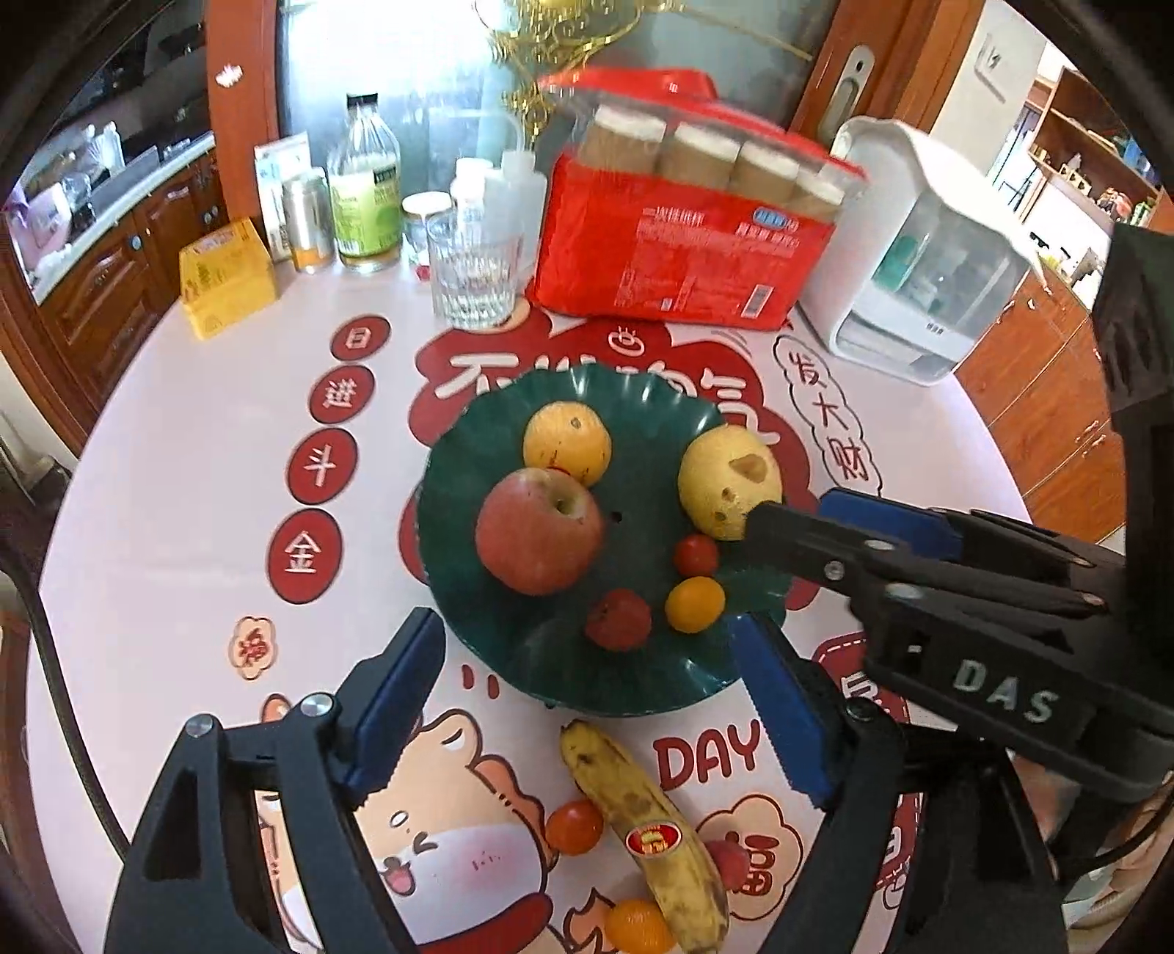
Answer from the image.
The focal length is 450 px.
Query: If the robot shifts sideways to the camera's left, does it go away from or toward the yellow box near <226, 269>?
Result: toward
Query: Were the photo reflected across its vertical midline, where would the yellow box near <226, 269> end up, left or right?
Result: right
